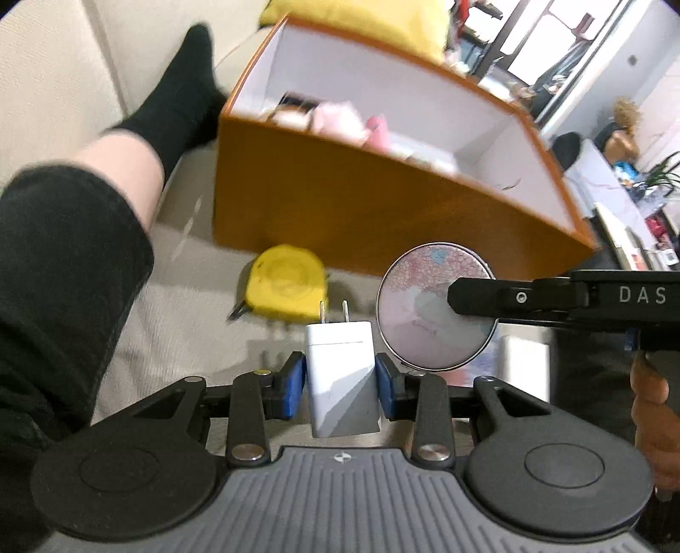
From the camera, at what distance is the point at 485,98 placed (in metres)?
0.293

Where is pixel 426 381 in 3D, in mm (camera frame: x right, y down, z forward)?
(27, 31, 96)

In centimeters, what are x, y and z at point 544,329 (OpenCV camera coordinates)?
(23.2, 5.0, 30.6)

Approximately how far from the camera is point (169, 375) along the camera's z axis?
16.9 cm

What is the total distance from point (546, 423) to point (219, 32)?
565 mm

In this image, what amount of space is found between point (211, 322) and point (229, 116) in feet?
0.424

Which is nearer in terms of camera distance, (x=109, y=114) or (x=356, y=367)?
(x=356, y=367)

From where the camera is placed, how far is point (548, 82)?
222.5cm

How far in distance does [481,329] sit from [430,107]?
0.280 metres

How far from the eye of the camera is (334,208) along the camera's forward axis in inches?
7.21

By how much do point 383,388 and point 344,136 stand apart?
0.523ft

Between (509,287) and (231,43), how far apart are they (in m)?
0.562

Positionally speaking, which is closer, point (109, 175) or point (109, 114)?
point (109, 175)

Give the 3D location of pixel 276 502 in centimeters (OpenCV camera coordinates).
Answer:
(-1.1, 3.8, 4.6)

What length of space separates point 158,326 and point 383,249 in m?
0.162

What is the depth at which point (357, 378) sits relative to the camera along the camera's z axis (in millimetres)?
132

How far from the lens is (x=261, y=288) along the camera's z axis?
205mm

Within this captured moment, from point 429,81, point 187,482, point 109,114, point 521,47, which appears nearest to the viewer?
point 187,482

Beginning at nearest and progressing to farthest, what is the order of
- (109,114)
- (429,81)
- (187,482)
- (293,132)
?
(187,482), (293,132), (109,114), (429,81)

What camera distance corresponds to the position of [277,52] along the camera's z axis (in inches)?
10.04

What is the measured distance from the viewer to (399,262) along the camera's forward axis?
0.180 m

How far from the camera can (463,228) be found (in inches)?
7.64

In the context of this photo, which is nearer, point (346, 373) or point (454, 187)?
point (346, 373)
